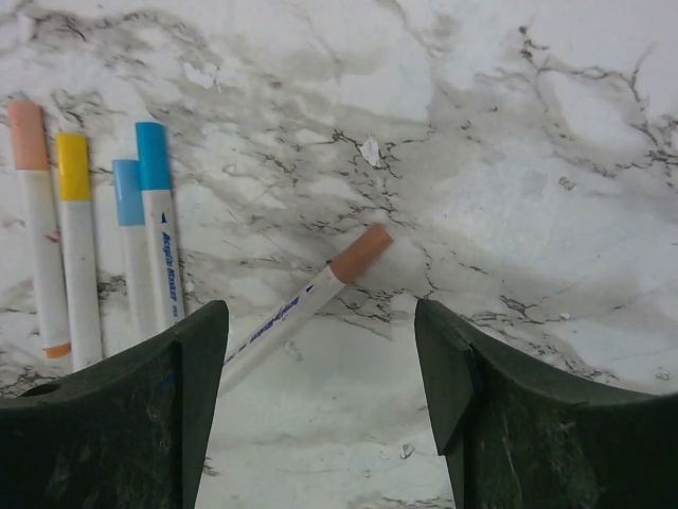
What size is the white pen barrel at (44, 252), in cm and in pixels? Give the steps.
Physical span ≈ 8.6 cm
Endpoints: (34, 169), (57, 346)
Apparent span = √((57 − 34)² + (346 − 169)²) = 178 px
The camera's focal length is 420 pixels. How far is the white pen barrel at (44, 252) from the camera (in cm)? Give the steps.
Distance = focal length × physical span / apparent span = 420 × 8.6 / 178 = 20.3 cm
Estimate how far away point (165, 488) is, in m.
0.092
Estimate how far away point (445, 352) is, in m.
0.110
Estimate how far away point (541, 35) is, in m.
0.180
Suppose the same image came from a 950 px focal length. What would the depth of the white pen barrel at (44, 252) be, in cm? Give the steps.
Distance = focal length × physical span / apparent span = 950 × 8.6 / 178 = 45.9 cm
